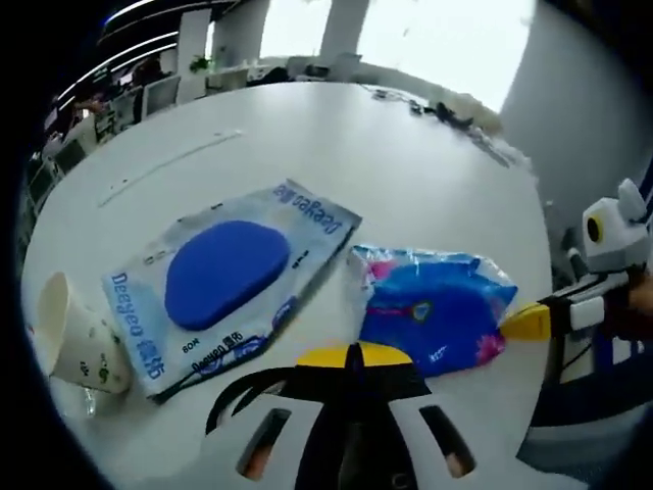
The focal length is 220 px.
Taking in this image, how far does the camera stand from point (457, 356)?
5.06 inches

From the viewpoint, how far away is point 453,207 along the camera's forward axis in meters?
0.277

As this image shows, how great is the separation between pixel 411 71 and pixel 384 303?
2.467 m

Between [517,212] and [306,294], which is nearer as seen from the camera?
[306,294]

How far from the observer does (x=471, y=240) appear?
0.787 ft

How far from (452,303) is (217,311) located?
16.0 cm

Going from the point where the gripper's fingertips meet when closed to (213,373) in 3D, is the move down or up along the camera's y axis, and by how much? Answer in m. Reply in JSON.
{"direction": "down", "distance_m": 0.027}

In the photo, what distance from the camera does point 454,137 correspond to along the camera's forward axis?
588mm

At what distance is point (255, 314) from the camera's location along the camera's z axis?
13.5 centimetres

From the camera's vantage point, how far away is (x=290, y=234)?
0.590 feet

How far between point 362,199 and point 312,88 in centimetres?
80.8

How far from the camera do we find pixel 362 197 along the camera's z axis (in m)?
0.247

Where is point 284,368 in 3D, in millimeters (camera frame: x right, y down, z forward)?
(-39, 72, 117)

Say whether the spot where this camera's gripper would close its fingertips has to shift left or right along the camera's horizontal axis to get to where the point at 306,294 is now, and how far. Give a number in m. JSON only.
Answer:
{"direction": "left", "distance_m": 0.028}

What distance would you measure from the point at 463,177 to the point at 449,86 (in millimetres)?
2004

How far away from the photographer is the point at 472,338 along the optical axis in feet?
0.434

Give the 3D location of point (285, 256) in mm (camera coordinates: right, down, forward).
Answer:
(-48, 4, 164)

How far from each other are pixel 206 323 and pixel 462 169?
19.23 inches

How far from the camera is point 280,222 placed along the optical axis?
0.608 feet

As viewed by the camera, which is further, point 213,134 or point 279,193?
point 213,134

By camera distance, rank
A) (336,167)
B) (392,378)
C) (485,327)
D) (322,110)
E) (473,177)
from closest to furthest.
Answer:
(392,378) < (485,327) < (336,167) < (473,177) < (322,110)

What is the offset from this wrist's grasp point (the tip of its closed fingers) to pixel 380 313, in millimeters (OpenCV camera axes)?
(23, -13, 4)

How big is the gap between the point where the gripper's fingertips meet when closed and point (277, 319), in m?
0.046

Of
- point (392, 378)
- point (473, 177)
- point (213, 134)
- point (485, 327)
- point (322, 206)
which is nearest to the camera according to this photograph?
point (392, 378)

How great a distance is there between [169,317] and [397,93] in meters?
1.430

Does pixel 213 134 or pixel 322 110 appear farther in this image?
pixel 322 110

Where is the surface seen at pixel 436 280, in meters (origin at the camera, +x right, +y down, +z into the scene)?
(0.061, 0.020, 0.140)
